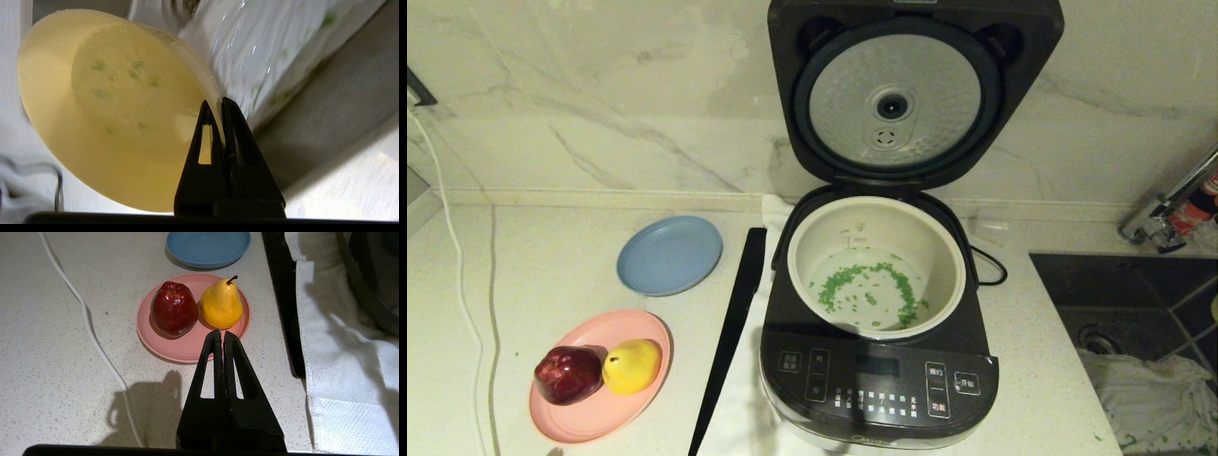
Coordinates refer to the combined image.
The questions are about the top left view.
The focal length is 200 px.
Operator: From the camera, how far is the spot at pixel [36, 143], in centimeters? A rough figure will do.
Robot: Somewhere near 35 centimeters.
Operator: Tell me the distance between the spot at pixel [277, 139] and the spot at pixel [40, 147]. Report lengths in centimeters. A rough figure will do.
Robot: Looks like 45 centimeters.
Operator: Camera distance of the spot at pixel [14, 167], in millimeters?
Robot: 401 millimeters from the camera.
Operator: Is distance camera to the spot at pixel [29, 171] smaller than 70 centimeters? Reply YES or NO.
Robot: YES
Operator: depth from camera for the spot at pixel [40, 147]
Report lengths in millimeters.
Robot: Its depth is about 345 millimeters.
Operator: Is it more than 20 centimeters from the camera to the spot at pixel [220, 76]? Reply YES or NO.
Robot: YES
